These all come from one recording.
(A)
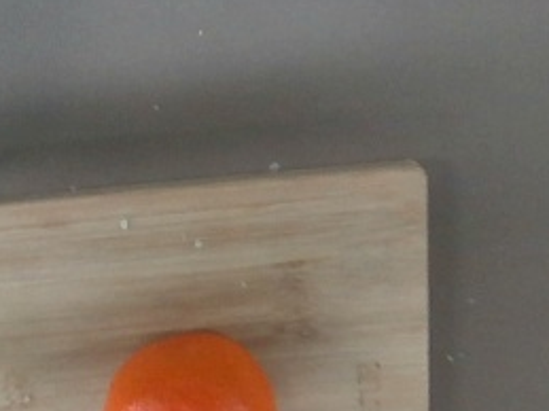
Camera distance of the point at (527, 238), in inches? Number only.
14.3
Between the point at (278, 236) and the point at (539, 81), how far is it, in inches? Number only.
4.8
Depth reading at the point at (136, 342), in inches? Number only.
13.5
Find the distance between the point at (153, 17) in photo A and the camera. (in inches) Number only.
12.7
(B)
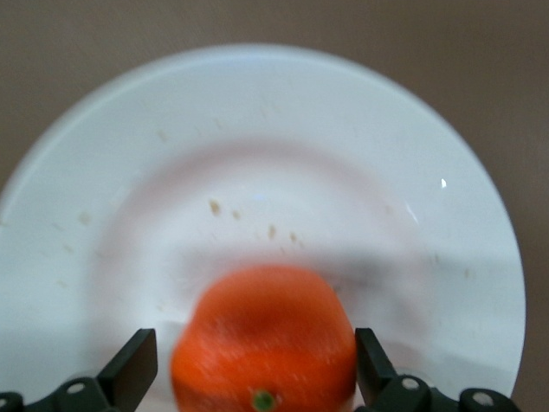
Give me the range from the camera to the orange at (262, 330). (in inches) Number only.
4.7
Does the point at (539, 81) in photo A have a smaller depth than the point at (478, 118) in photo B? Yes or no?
no
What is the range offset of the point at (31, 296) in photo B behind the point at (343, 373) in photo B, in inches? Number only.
1.0
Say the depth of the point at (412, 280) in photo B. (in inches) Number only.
6.5
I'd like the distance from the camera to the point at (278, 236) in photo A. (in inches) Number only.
13.3
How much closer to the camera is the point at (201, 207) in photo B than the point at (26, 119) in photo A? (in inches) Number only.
6.4
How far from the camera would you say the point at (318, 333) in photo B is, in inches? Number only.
4.8
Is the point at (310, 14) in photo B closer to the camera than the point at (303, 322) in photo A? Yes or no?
yes
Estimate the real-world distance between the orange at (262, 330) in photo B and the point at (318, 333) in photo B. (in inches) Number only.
0.8
